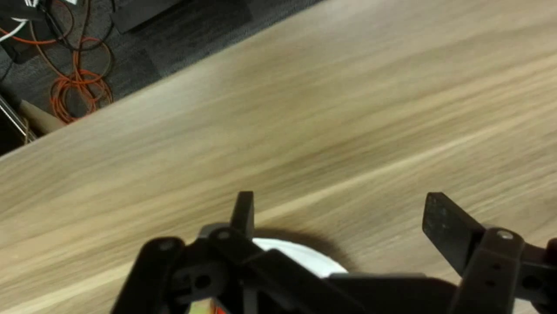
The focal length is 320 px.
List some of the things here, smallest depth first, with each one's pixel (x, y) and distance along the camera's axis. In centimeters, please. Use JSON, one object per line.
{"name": "black cable", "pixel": [51, 22], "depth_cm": 118.8}
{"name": "orange cable", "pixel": [91, 86], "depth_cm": 127.4}

